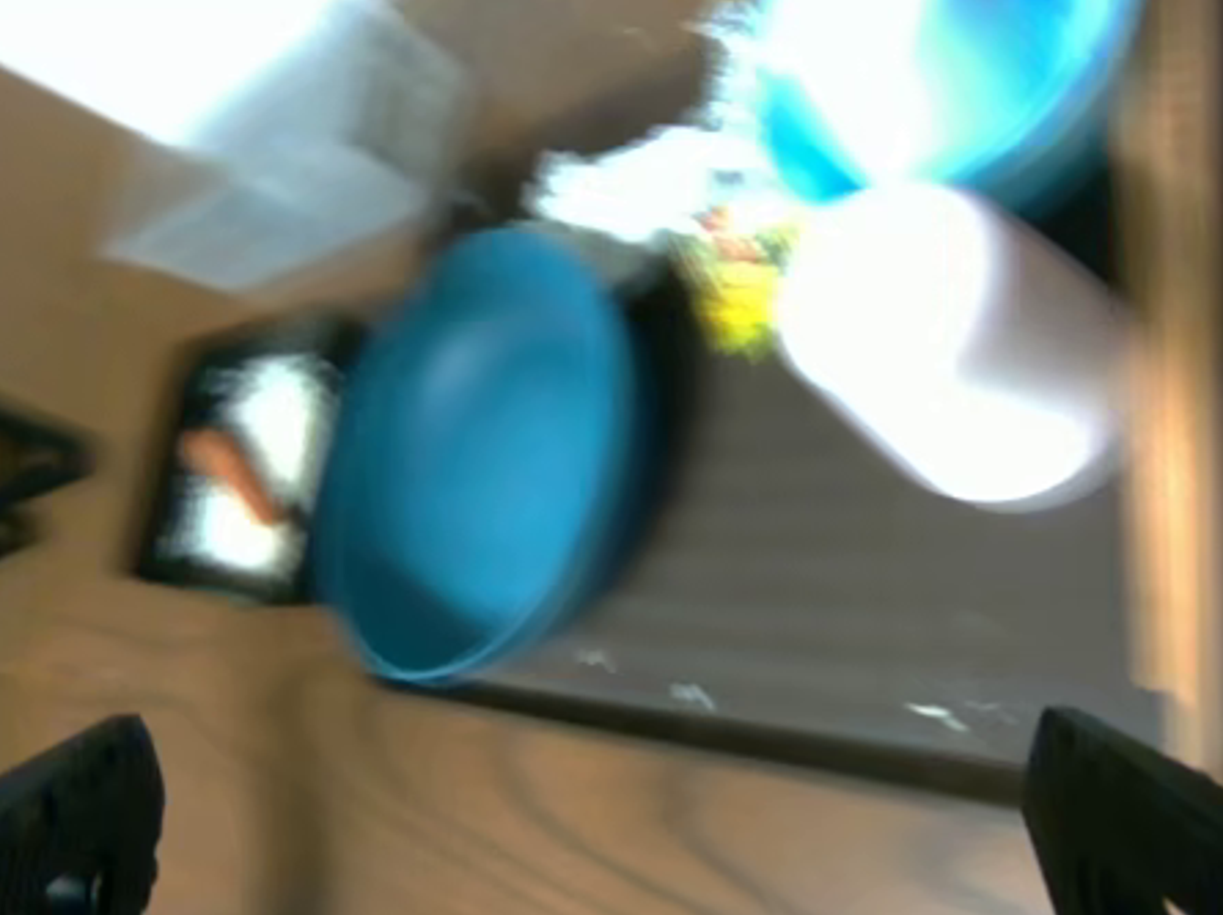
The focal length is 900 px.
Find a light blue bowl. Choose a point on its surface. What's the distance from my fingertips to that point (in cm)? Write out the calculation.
Where the fingertips would meet: at (570, 788), depth ≈ 9.5 cm
Light blue bowl: at (993, 48), depth ≈ 24.3 cm
Forward = object depth - fingertip depth = 24.3 - 9.5 = 14.8 cm
Right of the fingertips ≈ 11.6 cm
Down from the fingertips ≈ -14.8 cm
Straight-line distance = √(forward² + right² + down²) = √(14.8² + 11.6² + (-14.8)²) = 23.9 cm
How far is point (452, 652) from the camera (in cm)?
39.8
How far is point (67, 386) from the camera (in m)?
0.936
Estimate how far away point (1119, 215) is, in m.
0.257
